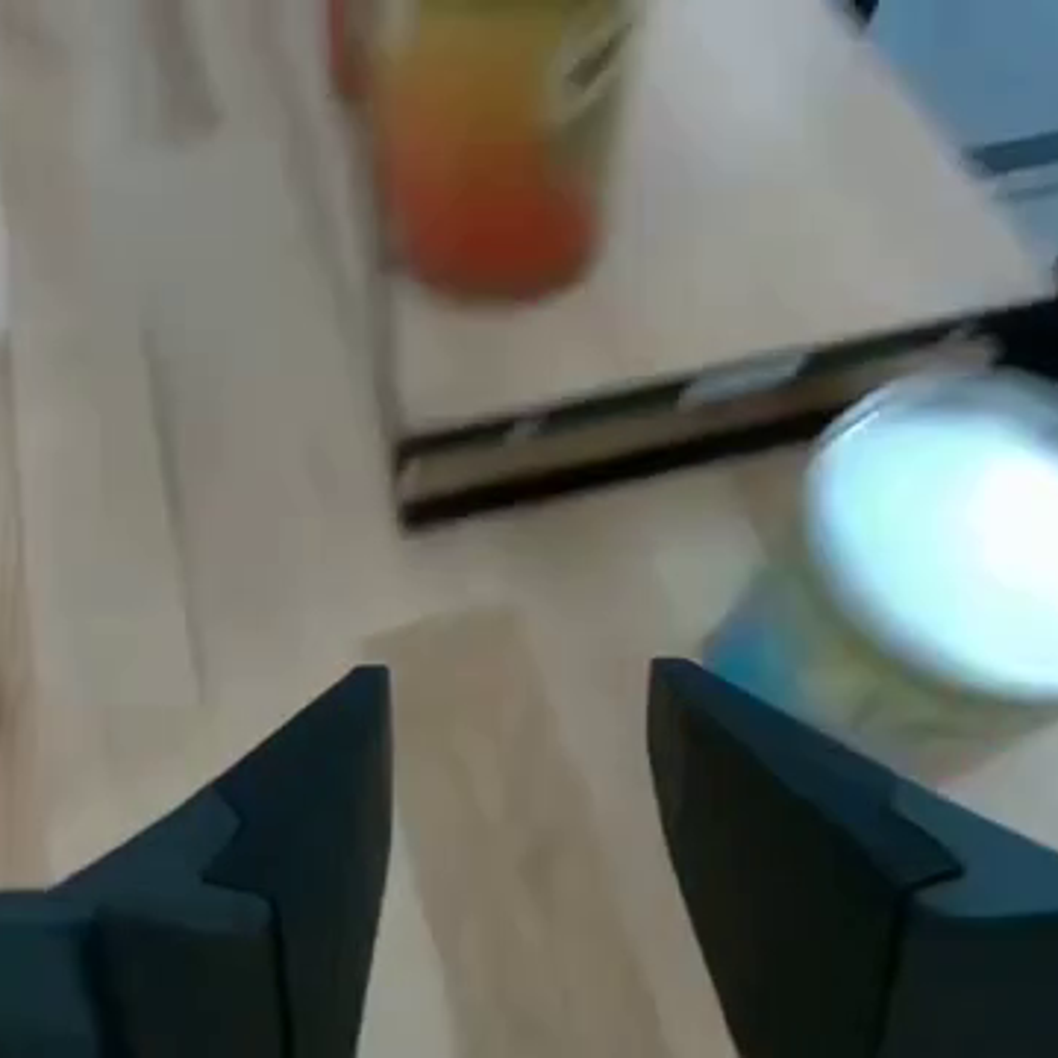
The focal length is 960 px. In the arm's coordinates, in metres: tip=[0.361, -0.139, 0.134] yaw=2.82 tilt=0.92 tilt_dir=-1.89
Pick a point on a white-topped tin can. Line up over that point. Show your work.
White-topped tin can: at (985, 559)
Spot straight below the gripper: (474, 934)
Error right in the image ≈ 0.087 m
Error up in the image ≈ 0.043 m
Image right, in the arm's axes = (cos(yaw), sin(yaw)) = (cos(2.82), sin(2.82)) = (-0.949, 0.316)
Image up, in the arm's axes = (-sin(yaw), cos(yaw)) = (-0.316, -0.949)
Move = error right · image right + error up · image up = 0.087 · (-0.949, 0.316) + 0.043 · (-0.316, -0.949) = (-0.096, -0.013) m
New position = tip + move = (0.361, -0.139) + (-0.096, -0.013) = (0.265, -0.152) m
Length of the move = √((-0.096)² + (-0.013)²) = 0.097 m
Lined up to begin with (within 0.02 m)? 0.097 ≥ 0.02, so no
